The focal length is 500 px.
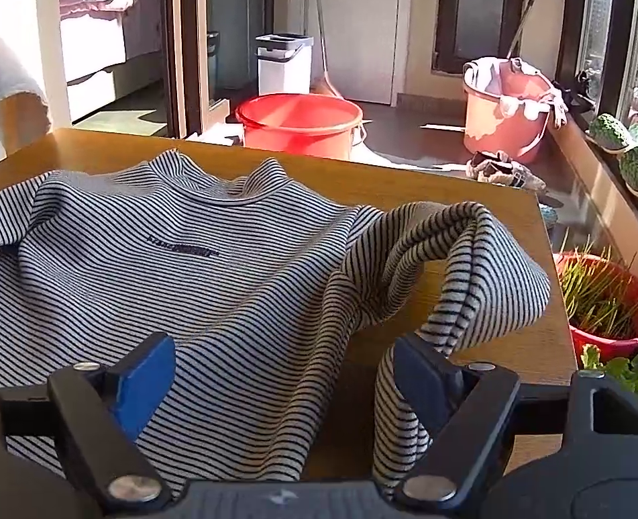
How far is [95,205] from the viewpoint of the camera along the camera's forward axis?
0.323 meters

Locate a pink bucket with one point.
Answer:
(504, 103)

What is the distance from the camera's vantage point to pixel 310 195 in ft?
1.315

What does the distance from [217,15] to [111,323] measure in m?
2.197

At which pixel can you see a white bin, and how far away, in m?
[284,63], 1.898 m

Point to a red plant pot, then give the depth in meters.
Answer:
[607,306], 0.965 meters

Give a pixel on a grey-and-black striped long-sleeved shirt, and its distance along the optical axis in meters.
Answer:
(155, 277), 0.312 meters

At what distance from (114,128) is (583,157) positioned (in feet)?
6.201

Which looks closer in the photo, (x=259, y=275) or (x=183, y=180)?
(x=259, y=275)

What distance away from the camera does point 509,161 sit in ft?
5.509

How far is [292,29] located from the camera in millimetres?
2299

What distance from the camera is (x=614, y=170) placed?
1388mm

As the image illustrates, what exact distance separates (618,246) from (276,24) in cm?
190.9

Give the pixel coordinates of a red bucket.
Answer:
[298, 123]

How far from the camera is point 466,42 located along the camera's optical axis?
7.378ft

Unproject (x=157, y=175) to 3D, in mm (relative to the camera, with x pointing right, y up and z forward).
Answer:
(-129, 66, 384)

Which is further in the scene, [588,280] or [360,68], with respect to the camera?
[360,68]

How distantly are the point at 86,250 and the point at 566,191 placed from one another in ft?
5.713

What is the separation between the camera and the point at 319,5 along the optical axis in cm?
204.7

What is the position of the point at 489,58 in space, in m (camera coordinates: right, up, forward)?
(0.786, 0.895, 2.053)

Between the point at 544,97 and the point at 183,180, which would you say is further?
the point at 544,97

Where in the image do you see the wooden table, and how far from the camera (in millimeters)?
(411, 184), 489 millimeters

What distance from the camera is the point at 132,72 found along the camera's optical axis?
88.30 inches
